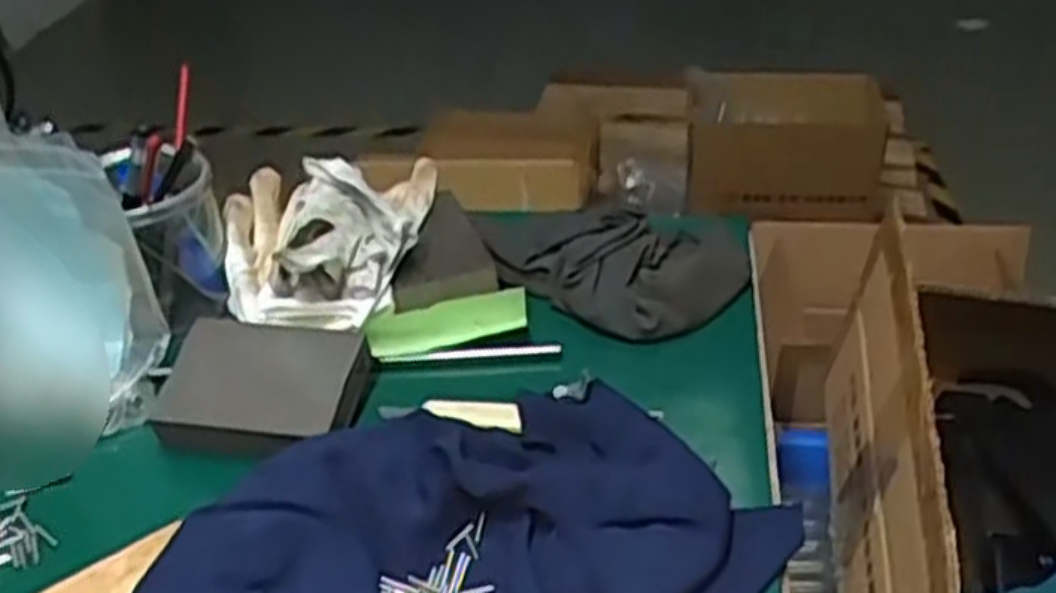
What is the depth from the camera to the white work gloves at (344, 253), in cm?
65.9
